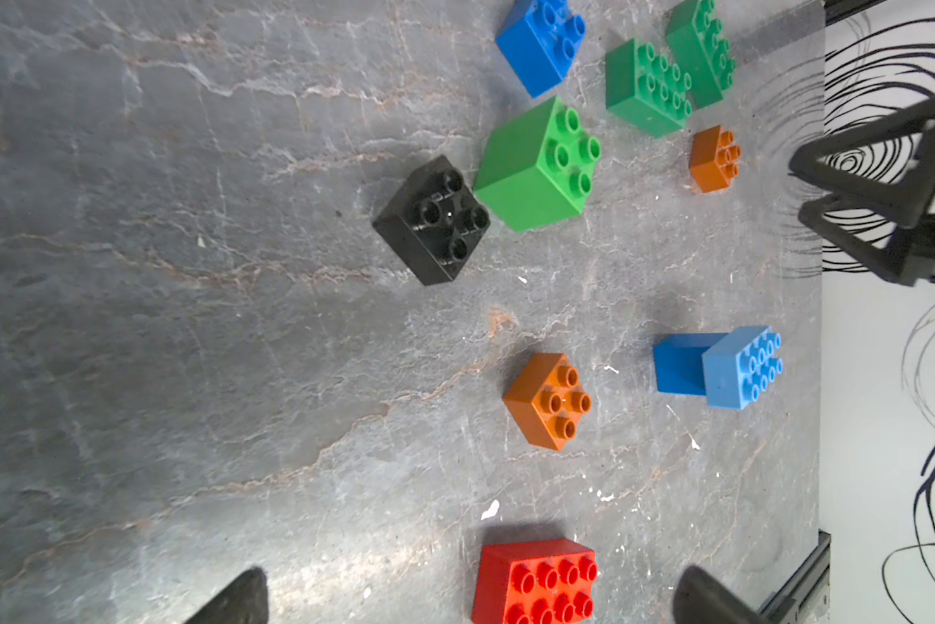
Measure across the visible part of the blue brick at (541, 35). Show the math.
Actual size: about 3.8 cm
Endpoints: (506, 59), (573, 14)
Apparent size = sqrt((573 - 506)^2 + (59 - 14)^2) = 81 px
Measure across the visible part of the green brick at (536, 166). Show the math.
Actual size: about 4.6 cm
Endpoints: (511, 120), (565, 219)
Apparent size = sqrt((565 - 511)^2 + (219 - 120)^2) = 113 px
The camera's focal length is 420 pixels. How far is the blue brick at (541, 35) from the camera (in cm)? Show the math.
Distance from the camera = focal length * actual size / apparent size = 420 * 3.8 / 81 = 19.7 cm
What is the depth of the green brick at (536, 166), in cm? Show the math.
Distance from the camera = focal length * actual size / apparent size = 420 * 4.6 / 113 = 17.1 cm
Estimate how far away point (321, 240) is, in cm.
14.7
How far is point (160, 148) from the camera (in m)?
0.118
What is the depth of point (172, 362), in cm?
12.0
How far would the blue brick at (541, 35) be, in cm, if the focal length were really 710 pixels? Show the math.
Distance from the camera = focal length * actual size / apparent size = 710 * 3.8 / 81 = 33.3 cm
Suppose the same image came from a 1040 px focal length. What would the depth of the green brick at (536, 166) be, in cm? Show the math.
Distance from the camera = focal length * actual size / apparent size = 1040 * 4.6 / 113 = 42.3 cm
